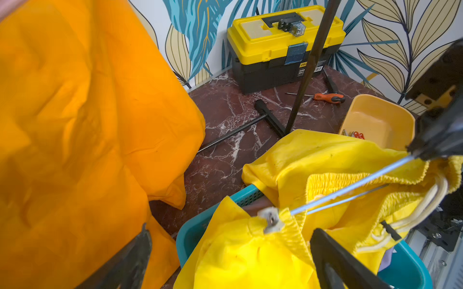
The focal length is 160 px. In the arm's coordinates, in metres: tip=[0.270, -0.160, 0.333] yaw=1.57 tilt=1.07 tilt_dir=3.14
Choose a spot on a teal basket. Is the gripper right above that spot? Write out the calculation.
Teal basket: at (405, 274)
Spot straight below the gripper: (230, 254)
Gap right in the image ~ 0.292 m
Gap up in the image ~ -0.031 m
Image right, in the arm's axes = (cos(yaw), sin(yaw)) = (cos(1.57), sin(1.57)) = (0.001, 1.000)
Image up, in the arm's axes = (-sin(yaw), cos(yaw)) = (-1.000, 0.001)
Move = gap right * image right + gap up * image up = 0.292 * (0.001, 1.000) + (-0.031) * (-1.000, 0.001) = (0.031, 0.292) m
Target = tip + move = (0.270, -0.160) + (0.031, 0.292) = (0.301, 0.132) m
Length of the move = sqrt(0.031**2 + 0.292**2) = 0.294 m
Lined up (within 0.02 m)? 0.294 >= 0.02, so no
